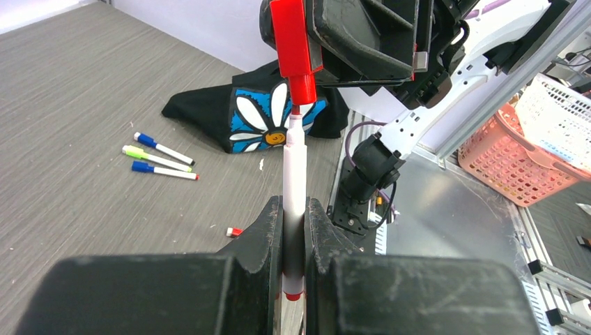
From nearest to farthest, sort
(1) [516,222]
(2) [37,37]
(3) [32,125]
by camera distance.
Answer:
(3) [32,125] → (2) [37,37] → (1) [516,222]

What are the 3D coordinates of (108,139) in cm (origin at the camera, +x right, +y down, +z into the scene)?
(-31.5, -5.0, 50.3)

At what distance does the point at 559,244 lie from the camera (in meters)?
2.392

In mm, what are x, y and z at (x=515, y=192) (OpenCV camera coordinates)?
(611, 65, 828)

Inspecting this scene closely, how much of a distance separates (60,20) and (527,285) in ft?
2.908

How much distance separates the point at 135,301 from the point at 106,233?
0.453 metres

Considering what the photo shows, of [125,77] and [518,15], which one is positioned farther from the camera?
[125,77]

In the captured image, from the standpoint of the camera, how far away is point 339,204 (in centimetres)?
58.7

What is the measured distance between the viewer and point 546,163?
2.419ft

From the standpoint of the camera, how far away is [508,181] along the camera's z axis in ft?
2.679

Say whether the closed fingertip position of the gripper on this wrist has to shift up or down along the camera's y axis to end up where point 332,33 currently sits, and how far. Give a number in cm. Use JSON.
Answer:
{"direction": "up", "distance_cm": 6.1}

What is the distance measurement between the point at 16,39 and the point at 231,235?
566mm

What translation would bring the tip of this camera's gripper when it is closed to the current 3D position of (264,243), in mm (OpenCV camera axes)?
(-7, 4, -62)

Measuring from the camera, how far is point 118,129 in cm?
52.4

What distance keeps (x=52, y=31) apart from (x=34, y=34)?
0.033 metres

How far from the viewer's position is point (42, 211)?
0.395 m

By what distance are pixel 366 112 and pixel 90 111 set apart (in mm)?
653

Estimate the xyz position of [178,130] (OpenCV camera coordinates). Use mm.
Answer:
(-223, -74, 574)

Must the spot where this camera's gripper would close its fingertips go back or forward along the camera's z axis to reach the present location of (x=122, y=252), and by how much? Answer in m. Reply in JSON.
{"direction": "forward", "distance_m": 0.250}

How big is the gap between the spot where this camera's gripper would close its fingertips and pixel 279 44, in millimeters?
78

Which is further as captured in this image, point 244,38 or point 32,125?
point 244,38

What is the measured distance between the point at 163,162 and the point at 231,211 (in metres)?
0.142

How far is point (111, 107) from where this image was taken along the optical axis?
0.549 meters

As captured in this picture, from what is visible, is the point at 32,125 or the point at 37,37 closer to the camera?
the point at 32,125

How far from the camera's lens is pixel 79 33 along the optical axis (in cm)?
64.7

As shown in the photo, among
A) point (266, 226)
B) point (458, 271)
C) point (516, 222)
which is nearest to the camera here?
point (458, 271)

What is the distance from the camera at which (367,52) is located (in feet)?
0.380
